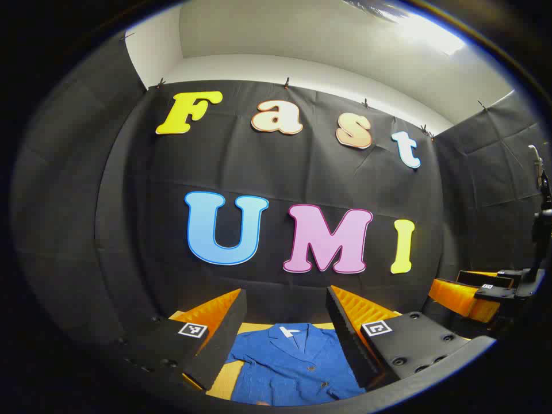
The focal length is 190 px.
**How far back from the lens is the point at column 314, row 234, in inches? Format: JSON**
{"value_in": 26.4}

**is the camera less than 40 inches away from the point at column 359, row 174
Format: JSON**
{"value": true}

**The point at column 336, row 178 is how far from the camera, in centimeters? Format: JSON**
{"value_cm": 69.6}

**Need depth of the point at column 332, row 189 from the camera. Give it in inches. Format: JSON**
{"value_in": 27.2}

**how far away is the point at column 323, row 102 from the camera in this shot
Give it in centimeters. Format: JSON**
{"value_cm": 72.6}

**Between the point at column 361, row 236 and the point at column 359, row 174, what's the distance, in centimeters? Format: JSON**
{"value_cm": 29.0}

